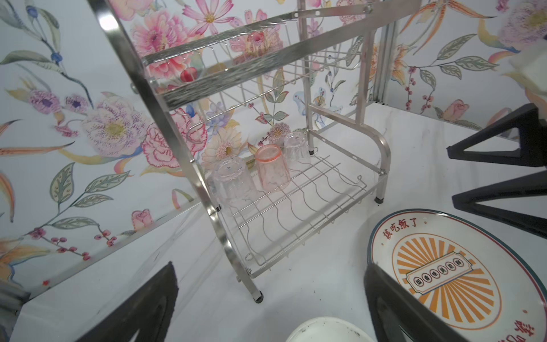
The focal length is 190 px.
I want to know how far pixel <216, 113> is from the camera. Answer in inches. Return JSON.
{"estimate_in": 20.0}
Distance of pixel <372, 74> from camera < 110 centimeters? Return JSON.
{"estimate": true}
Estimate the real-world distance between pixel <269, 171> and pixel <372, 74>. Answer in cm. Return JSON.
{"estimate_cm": 62.9}
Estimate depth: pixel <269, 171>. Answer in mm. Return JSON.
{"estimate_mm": 399}
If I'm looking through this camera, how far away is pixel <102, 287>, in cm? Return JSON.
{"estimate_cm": 39.6}
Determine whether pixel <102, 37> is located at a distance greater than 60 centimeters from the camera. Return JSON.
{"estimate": false}
